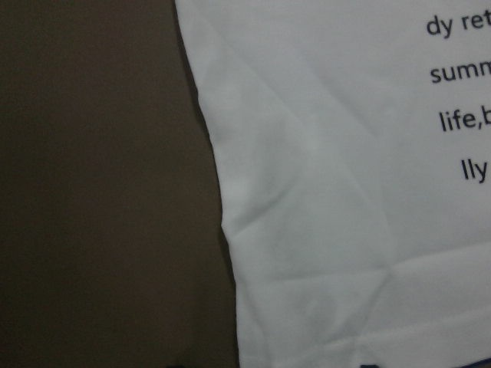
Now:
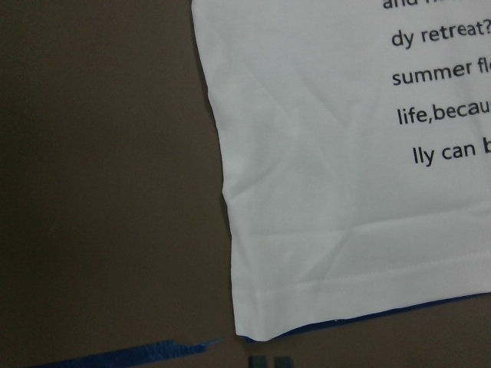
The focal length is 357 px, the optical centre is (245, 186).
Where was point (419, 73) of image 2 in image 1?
[462, 68]
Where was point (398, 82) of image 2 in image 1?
[438, 79]
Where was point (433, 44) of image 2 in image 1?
[476, 31]
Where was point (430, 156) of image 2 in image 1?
[482, 169]
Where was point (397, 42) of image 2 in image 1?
[434, 30]
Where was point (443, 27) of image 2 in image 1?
[487, 12]
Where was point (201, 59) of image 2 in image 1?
[188, 54]
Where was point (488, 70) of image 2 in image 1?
out of view
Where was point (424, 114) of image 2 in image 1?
[472, 118]
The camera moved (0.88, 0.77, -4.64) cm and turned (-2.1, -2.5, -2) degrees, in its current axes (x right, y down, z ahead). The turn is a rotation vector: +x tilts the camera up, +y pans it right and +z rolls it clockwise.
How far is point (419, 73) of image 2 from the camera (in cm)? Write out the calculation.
Same point in image 1: (462, 68)
Lens distortion: small
Without the rotation = (462, 68) rotated by (2.1, 2.5, 2) degrees = (491, 58)
Parallax in x = 491 − 419 = 72 px
Pixels from centre = 491 − 245 = 246 px
Depth = (focal length × move right − pixels from centre × move ahead) / parallax = (357 × 0.88 − 246 × (-4.64)) / 72 = (314.16 − (-1141.44)) / 72 = 1455.6 / 72 = 20.2 cm
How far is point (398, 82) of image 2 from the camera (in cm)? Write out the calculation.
Same point in image 1: (438, 79)
Lens distortion: small
Without the rotation = (438, 79) rotated by (2.1, 2.5, 2) degrees = (465, 69)
Parallax in x = 465 − 398 = 67 px
Pixels from centre = 465 − 245 = 220 px
Depth = (focal length × move right − pixels from centre × move ahead) / parallax = (357 × 0.88 − 220 × (-4.64)) / 67 = (314.16 − (-1020.8)) / 67 = 1334.96 / 67 = 19.9 cm
